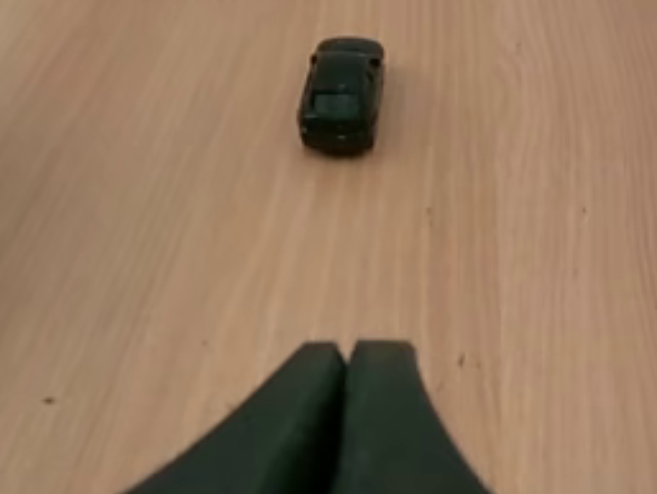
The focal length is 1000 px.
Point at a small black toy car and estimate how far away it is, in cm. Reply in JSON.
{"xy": [338, 116], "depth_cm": 34.8}
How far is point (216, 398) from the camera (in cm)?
27.0
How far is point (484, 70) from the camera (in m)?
0.411
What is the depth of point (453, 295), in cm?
30.5
